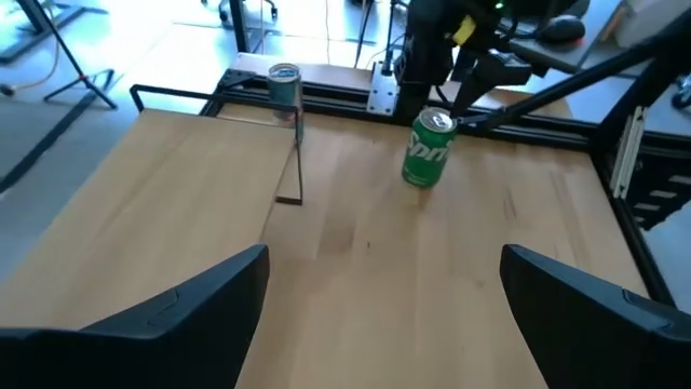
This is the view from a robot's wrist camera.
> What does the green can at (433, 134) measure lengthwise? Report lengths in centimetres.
Around 13 cm
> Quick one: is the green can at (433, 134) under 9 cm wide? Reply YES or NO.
YES
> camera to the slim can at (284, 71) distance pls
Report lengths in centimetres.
Around 53 cm
